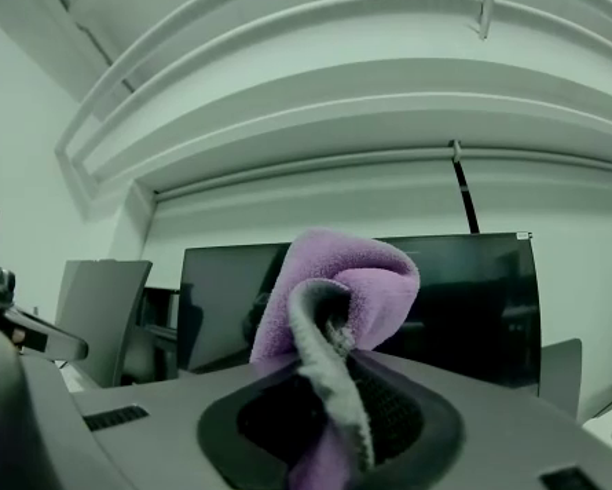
Is the cloth at (x=340, y=299) or the monitor at (x=484, y=304) the nearer one? The cloth
Is the point at (x=215, y=240) or the point at (x=303, y=105) the nearer one? The point at (x=303, y=105)
Is the point at (x=369, y=223) or the point at (x=521, y=317) the nearer one? The point at (x=521, y=317)
